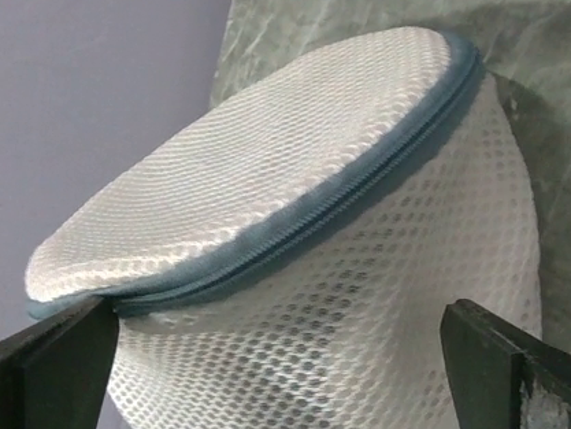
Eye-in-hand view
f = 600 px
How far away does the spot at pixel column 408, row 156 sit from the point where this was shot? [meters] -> about 0.143 m
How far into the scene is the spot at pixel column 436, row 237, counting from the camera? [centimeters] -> about 15.3 cm
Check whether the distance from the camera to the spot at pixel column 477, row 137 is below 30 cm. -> yes
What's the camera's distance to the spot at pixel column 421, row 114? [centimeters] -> about 14.6 cm
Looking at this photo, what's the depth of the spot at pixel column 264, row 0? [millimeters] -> about 360 mm
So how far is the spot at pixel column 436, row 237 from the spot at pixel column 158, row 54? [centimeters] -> about 31.2 cm
